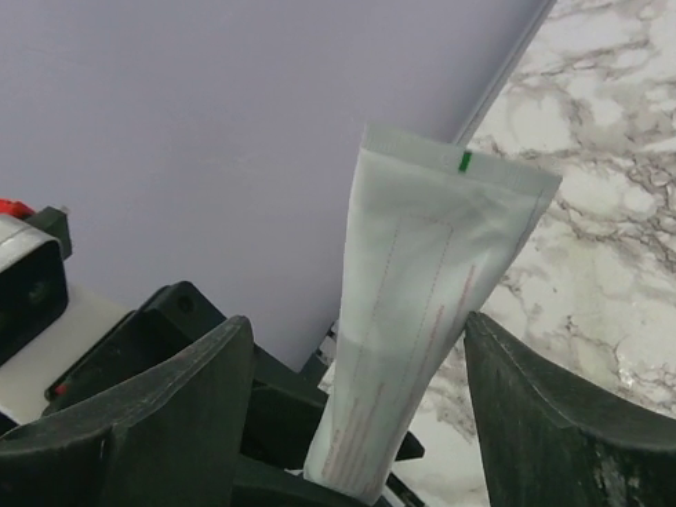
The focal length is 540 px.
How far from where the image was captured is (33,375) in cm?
20.2

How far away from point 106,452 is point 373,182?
0.256 feet

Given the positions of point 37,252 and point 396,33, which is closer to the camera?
point 37,252

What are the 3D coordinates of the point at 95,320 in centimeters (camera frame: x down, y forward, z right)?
(2.7, 22.3, -9.7)

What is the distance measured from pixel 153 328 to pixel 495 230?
0.154 meters

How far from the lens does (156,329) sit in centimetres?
22.6

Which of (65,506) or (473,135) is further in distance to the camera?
(473,135)

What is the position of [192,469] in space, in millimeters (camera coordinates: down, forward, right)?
(40, 103, -27)

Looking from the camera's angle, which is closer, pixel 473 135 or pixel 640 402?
pixel 640 402

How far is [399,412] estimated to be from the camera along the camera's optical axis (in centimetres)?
15.6

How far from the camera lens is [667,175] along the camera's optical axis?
1.585 ft

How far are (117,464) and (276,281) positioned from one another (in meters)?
0.615

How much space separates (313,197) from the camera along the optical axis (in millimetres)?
678

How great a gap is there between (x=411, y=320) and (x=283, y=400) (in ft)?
0.317

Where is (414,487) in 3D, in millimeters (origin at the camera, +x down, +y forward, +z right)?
(227, 518, 75)

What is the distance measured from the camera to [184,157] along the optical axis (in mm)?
583

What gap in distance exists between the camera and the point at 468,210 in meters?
0.125

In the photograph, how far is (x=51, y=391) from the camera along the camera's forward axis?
20.0cm

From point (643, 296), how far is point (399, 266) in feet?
1.315

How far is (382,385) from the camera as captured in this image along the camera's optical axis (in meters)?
0.152

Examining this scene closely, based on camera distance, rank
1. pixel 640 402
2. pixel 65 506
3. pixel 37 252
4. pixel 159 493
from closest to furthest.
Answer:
pixel 65 506 → pixel 159 493 → pixel 37 252 → pixel 640 402

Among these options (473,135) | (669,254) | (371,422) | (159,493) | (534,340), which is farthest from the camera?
(473,135)

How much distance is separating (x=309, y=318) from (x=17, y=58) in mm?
428
